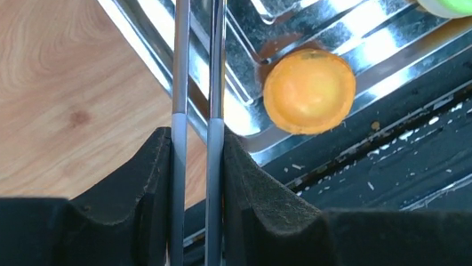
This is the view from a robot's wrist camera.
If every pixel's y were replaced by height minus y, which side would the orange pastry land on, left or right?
Right.
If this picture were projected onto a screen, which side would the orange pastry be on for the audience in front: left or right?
Right.
